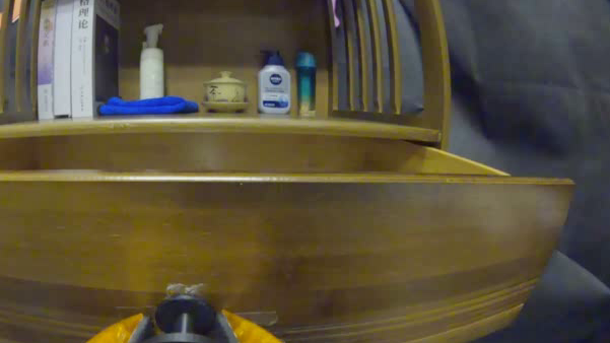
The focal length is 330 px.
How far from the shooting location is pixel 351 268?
0.508 feet

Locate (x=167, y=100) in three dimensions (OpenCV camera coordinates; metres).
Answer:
(-0.196, -0.124, 0.445)

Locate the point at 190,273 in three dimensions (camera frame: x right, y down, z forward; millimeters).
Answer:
(-48, 51, 129)

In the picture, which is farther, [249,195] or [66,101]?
[66,101]

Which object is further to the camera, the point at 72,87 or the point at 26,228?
the point at 72,87

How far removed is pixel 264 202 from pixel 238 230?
1.8 centimetres

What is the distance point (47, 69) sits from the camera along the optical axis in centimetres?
36.0

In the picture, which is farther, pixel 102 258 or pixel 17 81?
pixel 17 81

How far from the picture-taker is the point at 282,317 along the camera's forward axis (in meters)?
0.15

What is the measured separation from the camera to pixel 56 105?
1.246 ft

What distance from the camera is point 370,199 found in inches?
5.90

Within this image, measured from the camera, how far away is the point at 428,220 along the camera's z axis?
0.537 ft

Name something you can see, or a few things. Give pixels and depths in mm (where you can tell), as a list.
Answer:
- small dark round knob [183, 315]
- small lidded ceramic pot [225, 92]: 533 mm
- folded blue cloth [146, 107]: 437 mm
- wide brown wooden drawer [199, 246]: 130 mm
- white spray bottle [152, 64]: 516 mm

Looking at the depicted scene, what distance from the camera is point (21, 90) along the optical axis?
32.8 centimetres

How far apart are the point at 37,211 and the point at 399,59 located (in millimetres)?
457

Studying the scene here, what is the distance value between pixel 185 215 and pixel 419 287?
13.5cm

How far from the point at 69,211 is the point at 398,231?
0.507ft

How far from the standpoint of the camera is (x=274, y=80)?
1.945 feet
